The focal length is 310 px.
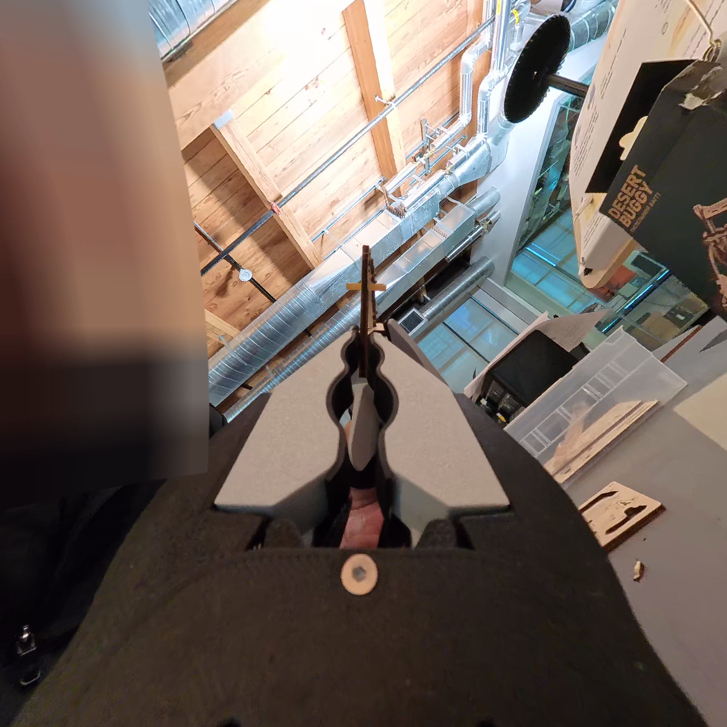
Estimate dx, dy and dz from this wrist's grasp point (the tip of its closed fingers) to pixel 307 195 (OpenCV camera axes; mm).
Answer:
(-547, -1618, 2813)

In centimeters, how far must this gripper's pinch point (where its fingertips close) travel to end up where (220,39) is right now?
219.6

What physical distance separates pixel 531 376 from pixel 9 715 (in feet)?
2.621

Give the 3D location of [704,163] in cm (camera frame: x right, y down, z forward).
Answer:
(18.9, -11.1, 16.9)

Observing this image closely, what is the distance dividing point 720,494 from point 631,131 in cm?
24.0

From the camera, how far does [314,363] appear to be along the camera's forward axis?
0.108 m

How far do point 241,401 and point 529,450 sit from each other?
3864 mm

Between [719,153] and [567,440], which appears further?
[567,440]

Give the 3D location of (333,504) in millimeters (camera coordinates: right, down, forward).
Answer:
(-7, 34, 74)

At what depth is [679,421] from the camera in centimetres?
31.7

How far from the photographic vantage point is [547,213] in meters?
4.854

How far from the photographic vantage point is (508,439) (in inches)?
3.12

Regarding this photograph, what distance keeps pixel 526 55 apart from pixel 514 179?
2.349m

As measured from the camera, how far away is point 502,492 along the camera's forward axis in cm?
6.6

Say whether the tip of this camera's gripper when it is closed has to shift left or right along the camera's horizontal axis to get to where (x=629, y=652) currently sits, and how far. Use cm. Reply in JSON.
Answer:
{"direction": "right", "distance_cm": 3.9}

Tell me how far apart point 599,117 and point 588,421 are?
14.16 inches

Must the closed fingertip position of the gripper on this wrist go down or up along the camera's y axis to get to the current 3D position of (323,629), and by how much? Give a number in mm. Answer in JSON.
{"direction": "down", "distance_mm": 53}

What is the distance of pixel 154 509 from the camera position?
0.064 metres

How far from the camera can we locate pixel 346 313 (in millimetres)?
3750

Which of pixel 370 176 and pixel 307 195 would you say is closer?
pixel 307 195

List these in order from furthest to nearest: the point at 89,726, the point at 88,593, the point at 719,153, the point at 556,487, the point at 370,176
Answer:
the point at 370,176, the point at 88,593, the point at 719,153, the point at 556,487, the point at 89,726

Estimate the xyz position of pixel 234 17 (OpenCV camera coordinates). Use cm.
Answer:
(-64.5, -172.8, 152.6)

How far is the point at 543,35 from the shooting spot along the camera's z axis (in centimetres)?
142.1

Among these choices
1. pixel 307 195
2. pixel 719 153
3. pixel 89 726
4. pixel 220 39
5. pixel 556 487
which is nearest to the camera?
pixel 89 726

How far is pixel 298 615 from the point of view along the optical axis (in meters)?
0.045

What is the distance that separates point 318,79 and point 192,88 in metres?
1.260

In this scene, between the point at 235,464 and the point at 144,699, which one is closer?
the point at 144,699
